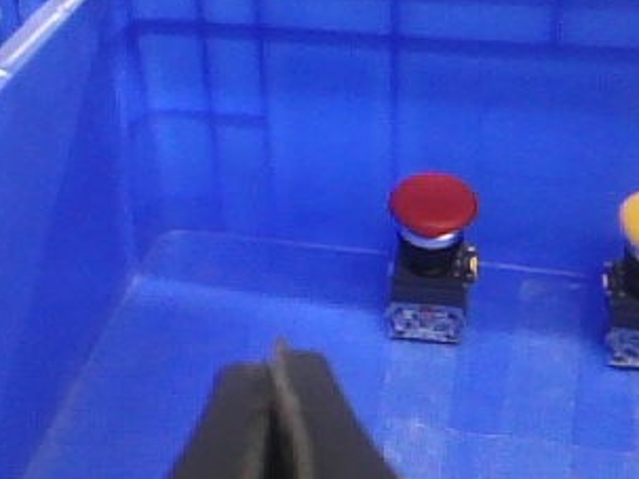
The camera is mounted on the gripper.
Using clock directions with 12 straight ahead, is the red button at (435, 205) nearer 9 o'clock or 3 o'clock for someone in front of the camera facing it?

9 o'clock.

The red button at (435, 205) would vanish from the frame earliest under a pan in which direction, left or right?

Left.

